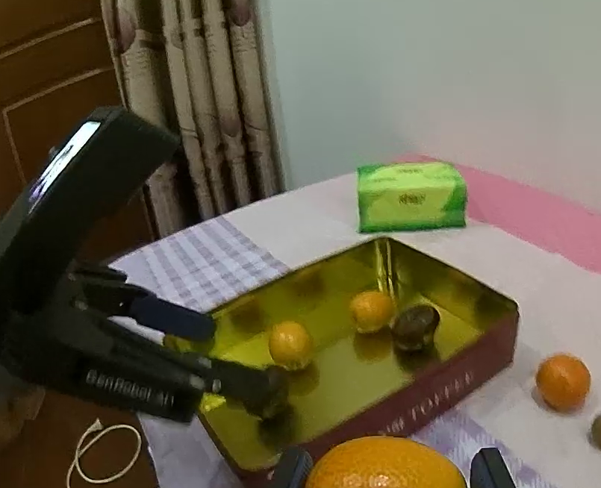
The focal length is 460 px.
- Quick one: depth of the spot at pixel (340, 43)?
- 0.970 m
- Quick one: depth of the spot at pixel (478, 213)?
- 0.576 m
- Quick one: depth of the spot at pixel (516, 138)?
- 0.635 m
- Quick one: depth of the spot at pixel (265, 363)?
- 0.375 m
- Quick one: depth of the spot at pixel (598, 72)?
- 0.472 m
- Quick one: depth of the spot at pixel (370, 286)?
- 0.453 m
